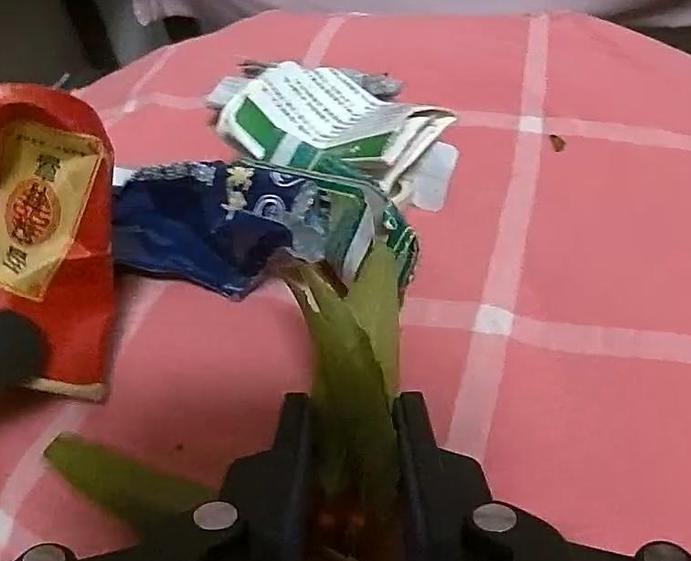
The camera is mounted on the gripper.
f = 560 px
The distance from the camera to the spot at pixel <330, 541> is 11cm.
Checking the spot at pixel <381, 11> against the spot at pixel <646, 494>, the one with less depth is the spot at pixel <646, 494>.
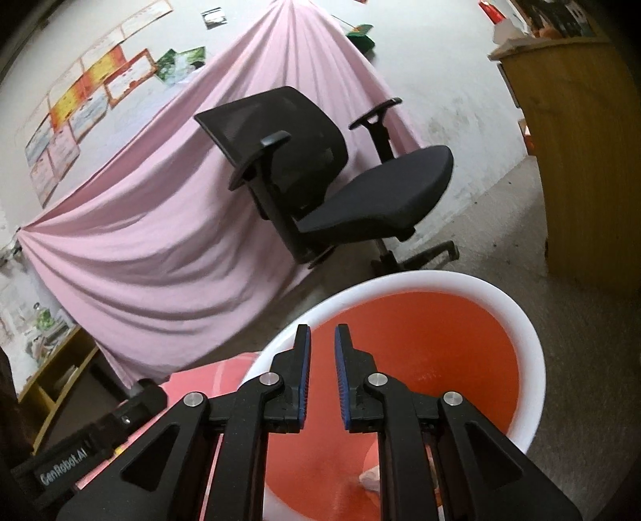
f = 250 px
The distance from the camera to the spot at pixel <404, 316> is 27cm.
Checking the spot at pixel <218, 247> against the spot at pixel <324, 222>, the one with less depth is the spot at pixel <324, 222>.
